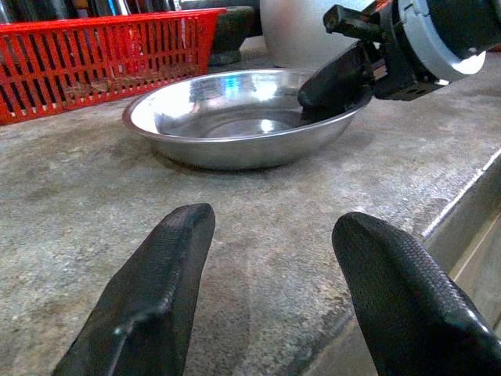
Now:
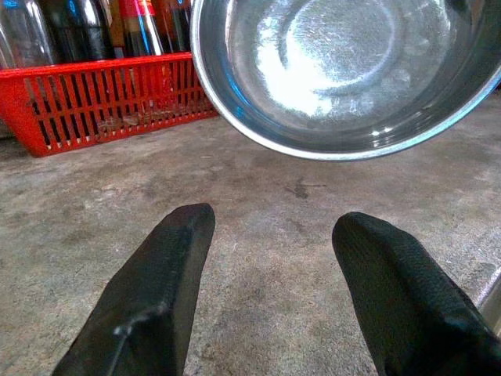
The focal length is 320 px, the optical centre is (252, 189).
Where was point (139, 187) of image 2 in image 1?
[107, 148]
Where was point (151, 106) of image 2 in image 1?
[120, 71]
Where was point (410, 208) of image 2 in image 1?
[374, 156]
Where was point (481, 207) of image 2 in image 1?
[441, 152]
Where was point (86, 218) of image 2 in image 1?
[51, 177]
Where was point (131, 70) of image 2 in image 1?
[96, 32]
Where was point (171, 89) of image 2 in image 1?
[141, 53]
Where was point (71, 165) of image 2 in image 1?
[37, 131]
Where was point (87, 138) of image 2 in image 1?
[53, 105]
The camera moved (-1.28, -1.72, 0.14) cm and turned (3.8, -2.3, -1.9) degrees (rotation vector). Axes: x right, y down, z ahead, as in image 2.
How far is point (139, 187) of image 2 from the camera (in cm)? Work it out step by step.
Match in image 1: (107, 148)
Lens distortion: small
With the camera's turn undone = (107, 148) rotated by (-3.8, 2.3, 1.9) degrees = (124, 165)
Shift in y = 165 - 187 = -22 px
Pixels from centre = 165 - 189 = -24 px
Depth = (focal length * move down - pixels from centre * move ahead) / shift = (320 * (-1.72) - (-24) * 0.14) / (-22) = (-550.4 - (-3.36)) / (-22) = -547.04 / (-22) = 24.9 cm
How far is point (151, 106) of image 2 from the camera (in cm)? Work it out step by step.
Match in image 1: (120, 71)
Lens distortion: small
With the camera's turn undone = (120, 71) rotated by (-3.8, 2.3, 1.9) degrees = (141, 92)
Shift in y = 92 - 106 = -14 px
Pixels from centre = 92 - 189 = -97 px
Depth = (focal length * move down - pixels from centre * move ahead) / shift = (320 * (-1.72) - (-97) * 0.14) / (-14) = (-550.4 - (-13.58)) / (-14) = -536.82 / (-14) = 38.3 cm
